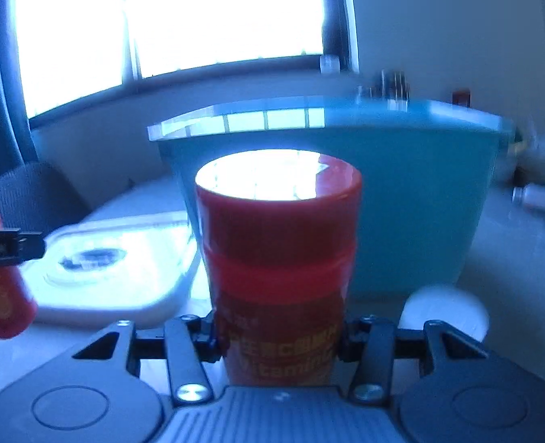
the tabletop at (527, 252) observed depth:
0.297 m
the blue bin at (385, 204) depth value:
0.216 m
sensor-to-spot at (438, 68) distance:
0.689 m
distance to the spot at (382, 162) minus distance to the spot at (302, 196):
0.133 m
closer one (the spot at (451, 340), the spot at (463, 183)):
The spot at (451, 340)
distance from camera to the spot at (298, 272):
0.070 m
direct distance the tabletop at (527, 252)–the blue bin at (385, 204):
0.279 m
